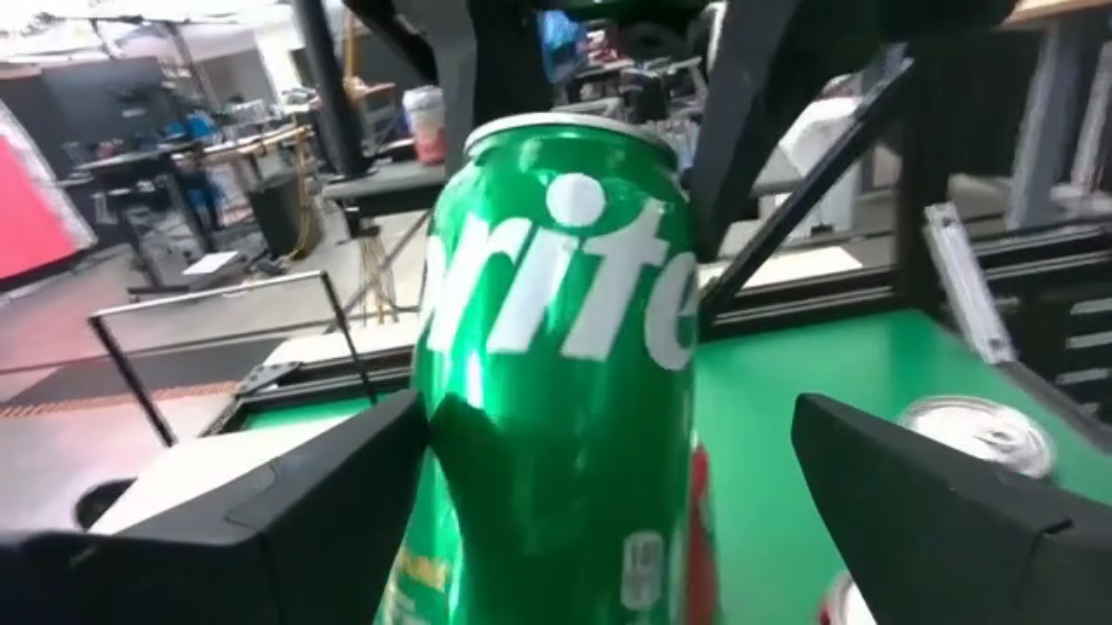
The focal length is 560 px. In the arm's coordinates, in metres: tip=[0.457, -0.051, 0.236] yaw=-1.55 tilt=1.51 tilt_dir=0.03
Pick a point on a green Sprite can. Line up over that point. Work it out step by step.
Green Sprite can: pixel (546, 544)
Going straight down, the gripper lands at: (613, 415)
Error right in the image: about -0.015 m
Error up in the image: about -0.018 m
Image right, in the arm's axes = (cos(yaw), sin(yaw)) = (cos(-1.55), sin(-1.55)) = (0.021, -1.000)
Image up, in the arm's axes = (-sin(yaw), cos(yaw)) = (1.000, 0.021)
Move = error right * image right + error up * image up = -0.015 * (0.021, -1.000) + (-0.018) * (1.000, 0.021) = (-0.018, 0.015) m
Target = tip + move = (0.457, -0.051) + (-0.018, 0.015) = (0.439, -0.036) m
Distance to move = sqrt((-0.018)^2 + 0.015^2) = 0.023 m
Lined up already (within 0.02 m)? 0.023 >= 0.02, so no
